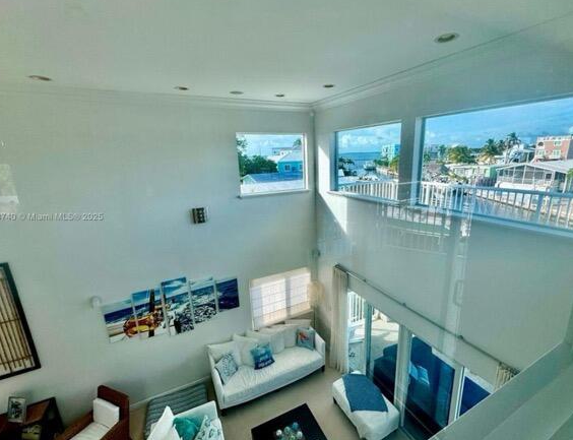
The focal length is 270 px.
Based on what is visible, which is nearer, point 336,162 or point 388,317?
point 388,317

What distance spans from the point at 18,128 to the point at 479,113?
4617 millimetres

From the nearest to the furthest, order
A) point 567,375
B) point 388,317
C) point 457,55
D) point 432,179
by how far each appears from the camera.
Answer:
point 567,375 → point 457,55 → point 432,179 → point 388,317

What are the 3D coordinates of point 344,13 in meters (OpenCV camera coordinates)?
(0.35, -1.24, 1.59)

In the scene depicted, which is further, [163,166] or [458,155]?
[163,166]

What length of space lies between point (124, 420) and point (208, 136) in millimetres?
3520

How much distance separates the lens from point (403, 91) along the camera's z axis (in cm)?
290

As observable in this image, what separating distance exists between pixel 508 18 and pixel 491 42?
0.37 m

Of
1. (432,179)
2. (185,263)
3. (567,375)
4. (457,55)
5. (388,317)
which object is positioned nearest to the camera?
(567,375)

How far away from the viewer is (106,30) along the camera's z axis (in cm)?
173

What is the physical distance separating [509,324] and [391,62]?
252cm

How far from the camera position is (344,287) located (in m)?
4.09

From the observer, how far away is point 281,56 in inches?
88.5

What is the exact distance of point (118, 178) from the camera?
346 centimetres

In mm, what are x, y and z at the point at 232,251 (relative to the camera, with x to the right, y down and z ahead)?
(-872, 511, 4308)

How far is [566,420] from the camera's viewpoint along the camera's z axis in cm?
82

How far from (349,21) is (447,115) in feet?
4.71

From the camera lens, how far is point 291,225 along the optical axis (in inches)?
184

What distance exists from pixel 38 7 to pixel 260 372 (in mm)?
4248

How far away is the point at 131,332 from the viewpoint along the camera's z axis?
3836 millimetres

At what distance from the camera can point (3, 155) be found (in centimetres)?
293

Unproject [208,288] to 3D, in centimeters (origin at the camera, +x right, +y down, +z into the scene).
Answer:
(-123, 108, 424)
